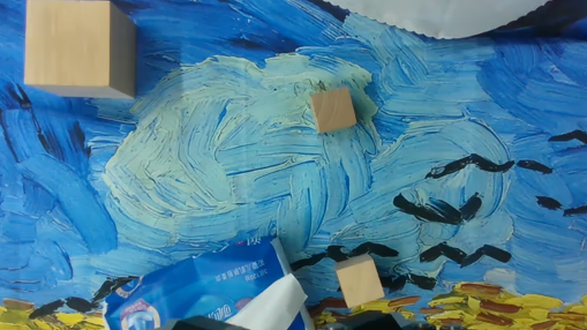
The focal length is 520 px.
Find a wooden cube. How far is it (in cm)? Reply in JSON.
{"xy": [81, 32], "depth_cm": 36.4}
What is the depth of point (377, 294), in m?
0.395
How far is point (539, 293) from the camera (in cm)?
42.8
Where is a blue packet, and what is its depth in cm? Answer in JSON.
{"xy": [204, 286], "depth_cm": 38.5}
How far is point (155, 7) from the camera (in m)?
0.420
